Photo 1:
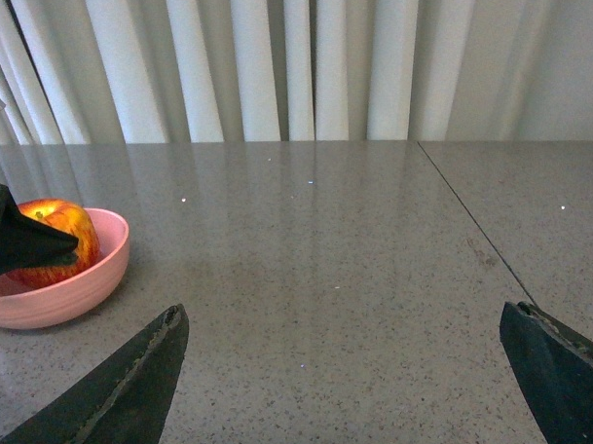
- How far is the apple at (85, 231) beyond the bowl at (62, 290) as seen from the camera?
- roughly 2.0 in
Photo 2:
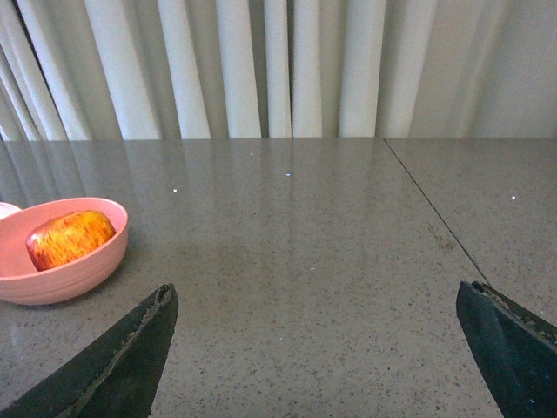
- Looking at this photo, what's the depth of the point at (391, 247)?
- roughly 15.2 in
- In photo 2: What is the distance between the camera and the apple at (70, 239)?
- roughly 12.2 in
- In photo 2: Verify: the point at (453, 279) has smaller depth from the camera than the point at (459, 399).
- no
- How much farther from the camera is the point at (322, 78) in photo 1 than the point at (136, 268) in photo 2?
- 12.2 in
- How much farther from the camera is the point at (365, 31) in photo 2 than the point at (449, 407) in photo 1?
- 14.8 in
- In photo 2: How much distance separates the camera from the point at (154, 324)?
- roughly 3.3 in
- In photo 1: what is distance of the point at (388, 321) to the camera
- roughly 12.4 in
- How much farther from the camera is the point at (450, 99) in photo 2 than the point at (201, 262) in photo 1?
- 12.4 in
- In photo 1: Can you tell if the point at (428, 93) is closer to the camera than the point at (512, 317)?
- no
